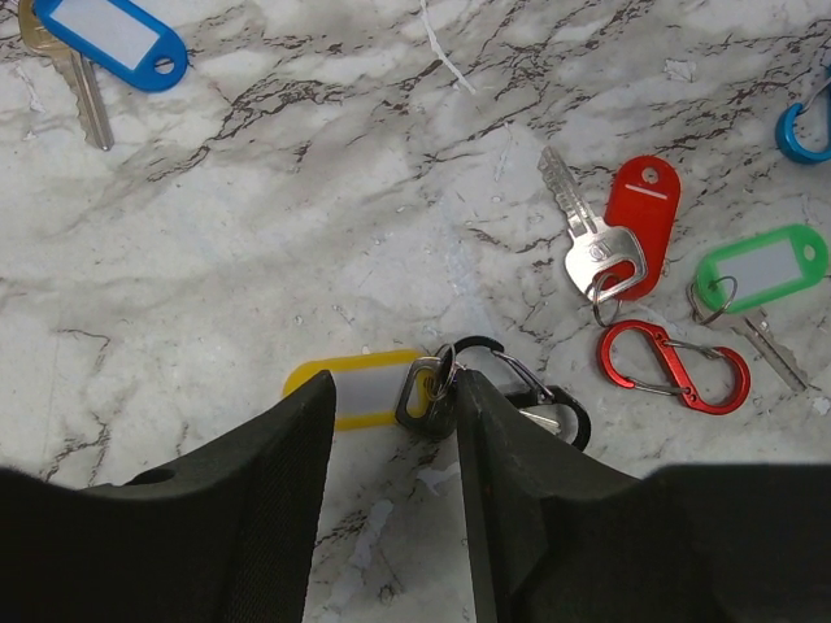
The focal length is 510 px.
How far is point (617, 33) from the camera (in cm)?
17.2
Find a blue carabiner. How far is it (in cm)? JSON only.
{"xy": [786, 126], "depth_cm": 16.9}
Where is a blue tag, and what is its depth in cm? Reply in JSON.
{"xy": [113, 33], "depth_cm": 15.8}
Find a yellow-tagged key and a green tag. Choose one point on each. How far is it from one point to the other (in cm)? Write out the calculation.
Yellow-tagged key: at (368, 379), depth: about 15.9 cm
Green tag: at (781, 262), depth: about 16.9 cm
Gap in the image plane: about 14.3 cm
Depth gap = 16.9 - 15.9 = 1.0 cm
Total distance = sqrt(gap in the image plane^2 + depth gap^2) = sqrt(14.3^2 + 1.0^2) = 14.3 cm
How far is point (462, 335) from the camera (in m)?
0.162
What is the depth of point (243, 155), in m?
0.160
